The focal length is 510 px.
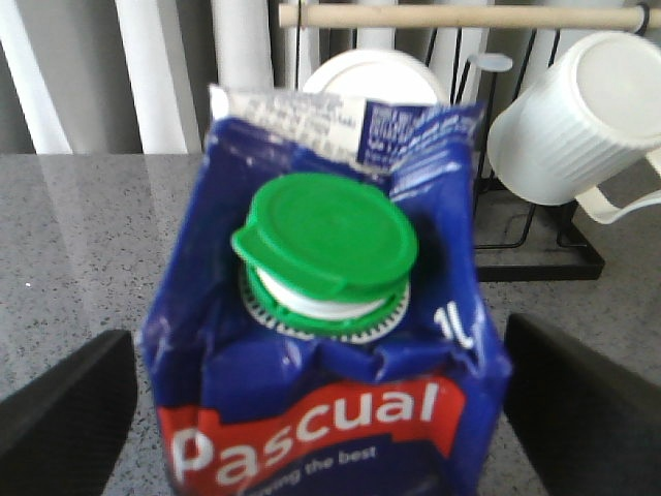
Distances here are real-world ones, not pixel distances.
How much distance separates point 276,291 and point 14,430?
0.041 meters

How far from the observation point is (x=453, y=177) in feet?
0.330

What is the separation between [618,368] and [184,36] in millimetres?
467

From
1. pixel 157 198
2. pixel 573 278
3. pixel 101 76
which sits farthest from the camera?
pixel 101 76

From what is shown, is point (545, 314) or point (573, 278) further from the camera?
point (573, 278)

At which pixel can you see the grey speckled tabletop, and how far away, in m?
(82, 218), 0.421 m

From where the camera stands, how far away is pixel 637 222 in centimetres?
43.6

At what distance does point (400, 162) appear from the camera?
112 millimetres

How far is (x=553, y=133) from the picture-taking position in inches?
11.51

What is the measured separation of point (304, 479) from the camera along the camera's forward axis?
0.094 m

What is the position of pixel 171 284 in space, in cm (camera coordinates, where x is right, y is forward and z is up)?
(-2.6, 8.4, -0.9)

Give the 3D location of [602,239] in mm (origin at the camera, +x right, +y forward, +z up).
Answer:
(220, 415, -9)

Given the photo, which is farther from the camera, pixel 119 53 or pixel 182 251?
pixel 119 53

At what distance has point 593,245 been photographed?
1.335 feet

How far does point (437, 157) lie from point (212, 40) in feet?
1.457

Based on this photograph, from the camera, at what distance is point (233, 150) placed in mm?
102

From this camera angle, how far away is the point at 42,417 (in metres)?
0.075
